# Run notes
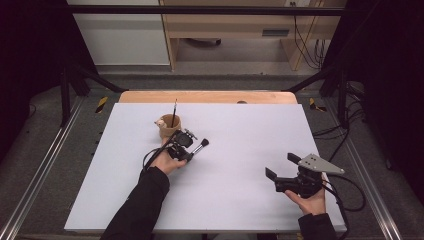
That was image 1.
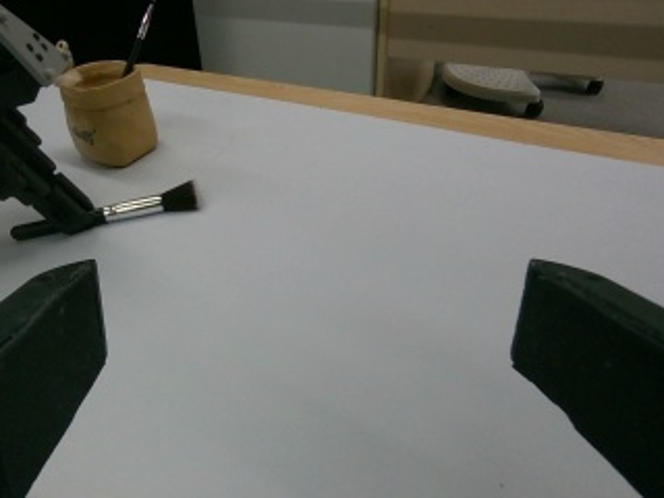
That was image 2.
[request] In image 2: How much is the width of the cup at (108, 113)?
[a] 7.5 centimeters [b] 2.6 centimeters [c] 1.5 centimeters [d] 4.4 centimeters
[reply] a
